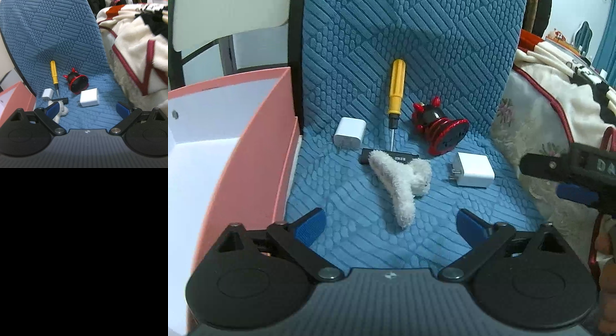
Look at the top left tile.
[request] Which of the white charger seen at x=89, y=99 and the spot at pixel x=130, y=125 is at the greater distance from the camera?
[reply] The white charger seen at x=89, y=99
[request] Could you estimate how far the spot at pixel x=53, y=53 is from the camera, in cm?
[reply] Approximately 33.5 centimeters
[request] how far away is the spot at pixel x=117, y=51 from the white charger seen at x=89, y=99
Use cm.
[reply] Approximately 16.0 centimeters
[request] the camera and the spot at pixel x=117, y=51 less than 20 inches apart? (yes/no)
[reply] Yes
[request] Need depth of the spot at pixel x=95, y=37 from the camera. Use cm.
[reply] Approximately 30.5 centimeters
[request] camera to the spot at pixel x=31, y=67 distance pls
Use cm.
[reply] Approximately 35.4 centimeters
